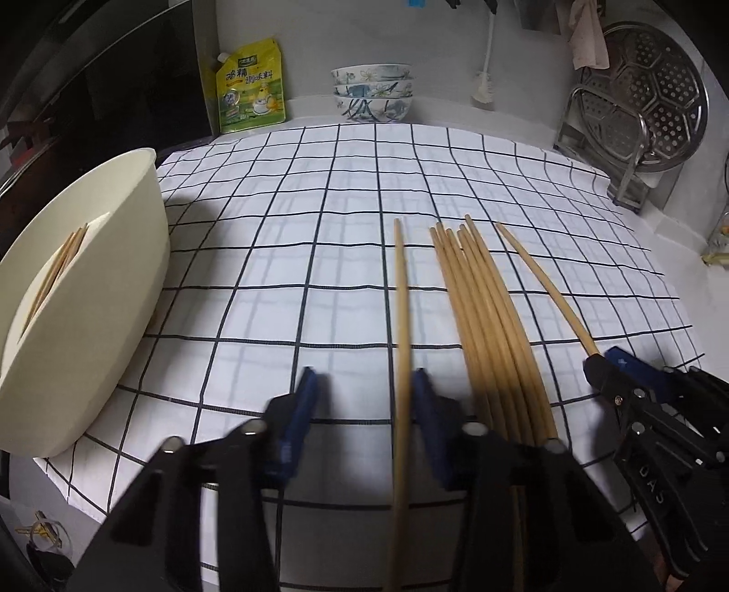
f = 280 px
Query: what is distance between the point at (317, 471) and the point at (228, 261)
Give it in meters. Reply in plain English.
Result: The real-world distance between the point at (317, 471) and the point at (228, 261) is approximately 0.146 metres.
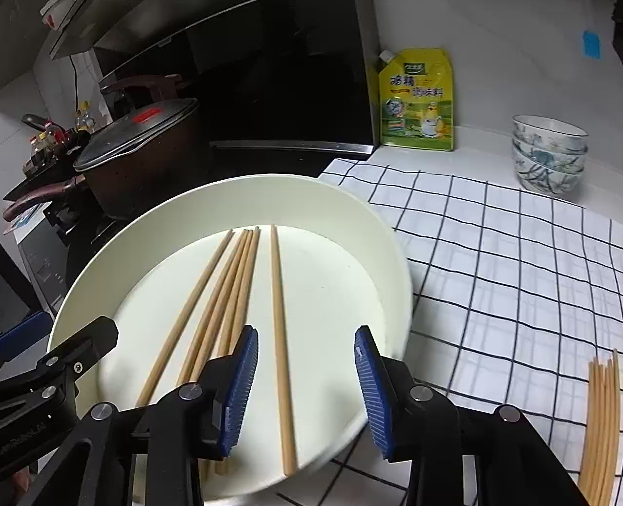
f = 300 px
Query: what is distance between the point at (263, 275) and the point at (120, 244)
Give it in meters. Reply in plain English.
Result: The real-world distance between the point at (263, 275) and the point at (120, 244) is approximately 0.157 metres.
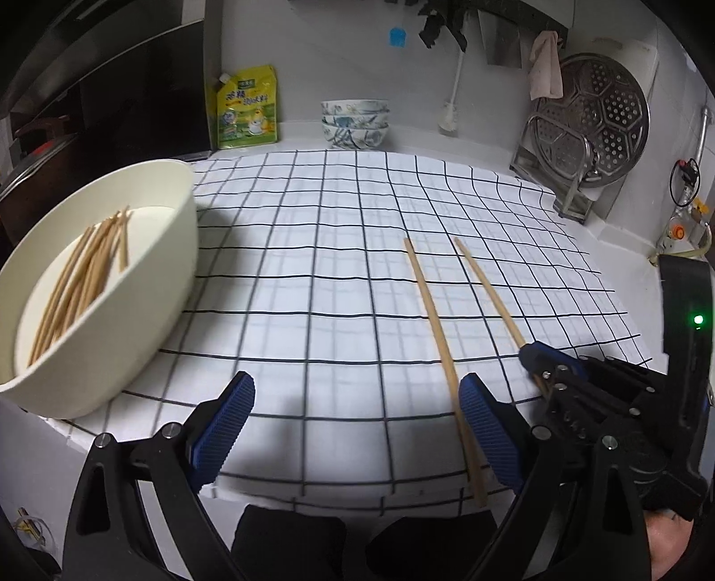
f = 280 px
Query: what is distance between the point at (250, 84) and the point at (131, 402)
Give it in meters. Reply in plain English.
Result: The real-world distance between the point at (250, 84) and the point at (131, 402) is approximately 0.556 metres.
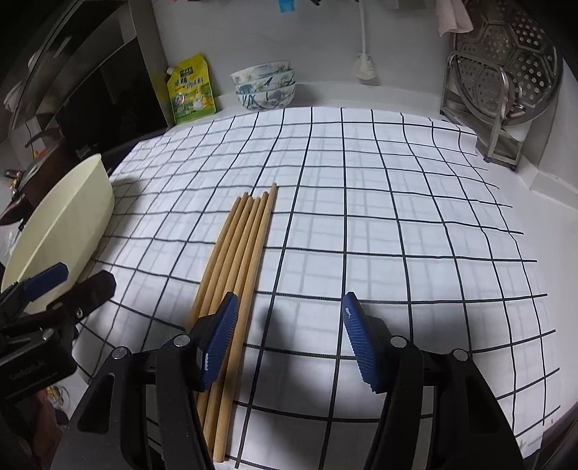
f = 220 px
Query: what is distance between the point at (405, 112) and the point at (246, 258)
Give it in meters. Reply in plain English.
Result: The real-world distance between the point at (405, 112) and the point at (246, 258) is approximately 0.436 metres.
